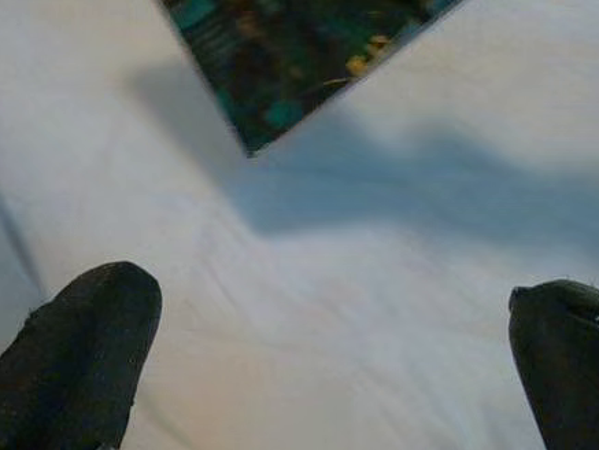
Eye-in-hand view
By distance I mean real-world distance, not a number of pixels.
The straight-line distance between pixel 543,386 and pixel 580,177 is 27.9 cm.
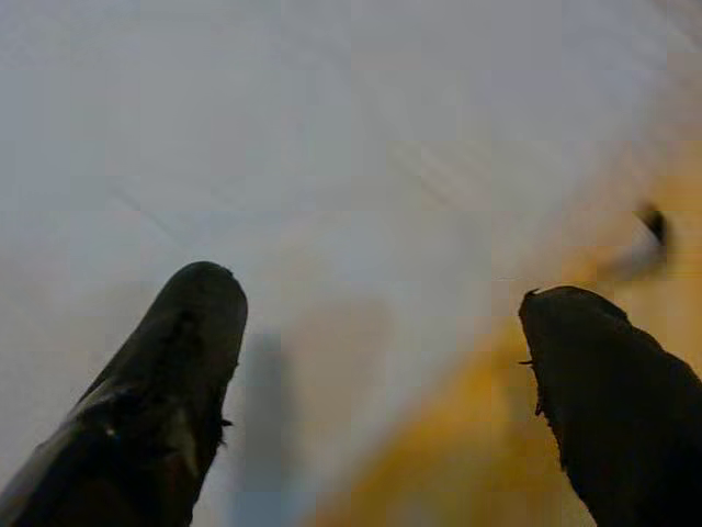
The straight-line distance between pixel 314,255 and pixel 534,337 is 7.7 cm.
